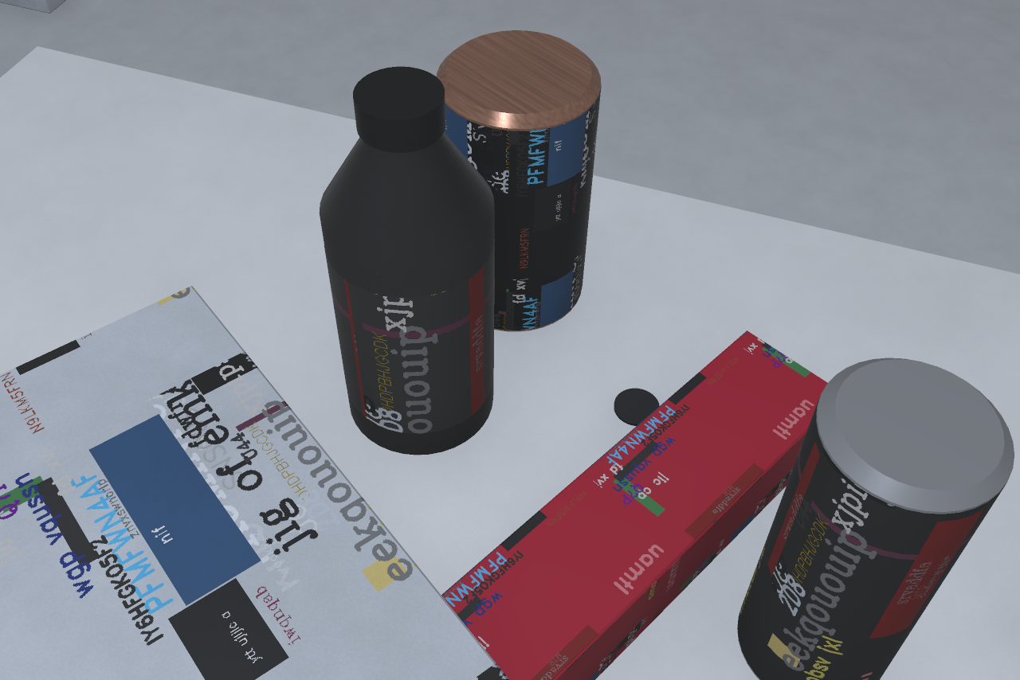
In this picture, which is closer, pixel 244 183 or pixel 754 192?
pixel 244 183

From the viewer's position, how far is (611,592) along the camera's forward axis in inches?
14.10

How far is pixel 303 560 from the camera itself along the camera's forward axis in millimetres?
339

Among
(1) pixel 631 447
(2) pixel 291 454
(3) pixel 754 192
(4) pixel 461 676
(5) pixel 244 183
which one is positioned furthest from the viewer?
(3) pixel 754 192

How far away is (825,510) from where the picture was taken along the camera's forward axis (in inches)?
11.63

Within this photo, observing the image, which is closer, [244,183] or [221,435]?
[221,435]

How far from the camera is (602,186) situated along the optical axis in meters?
0.560

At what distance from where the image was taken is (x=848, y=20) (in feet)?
6.163

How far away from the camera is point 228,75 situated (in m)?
1.736

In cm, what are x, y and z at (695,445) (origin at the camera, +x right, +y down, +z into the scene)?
(7.0, 4.0, 40.0)

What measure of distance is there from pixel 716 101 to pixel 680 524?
1.433m

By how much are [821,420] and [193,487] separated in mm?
206

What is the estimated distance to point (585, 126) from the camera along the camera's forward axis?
0.414 meters

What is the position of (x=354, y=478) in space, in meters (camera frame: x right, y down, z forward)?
(-0.064, 0.057, 0.433)

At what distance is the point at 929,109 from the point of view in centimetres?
170.2

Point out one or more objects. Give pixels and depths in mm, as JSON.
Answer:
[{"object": "can", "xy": [528, 162], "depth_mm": 411}, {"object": "box", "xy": [641, 519], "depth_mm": 378}]

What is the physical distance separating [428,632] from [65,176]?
362 mm

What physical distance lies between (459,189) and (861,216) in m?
1.283
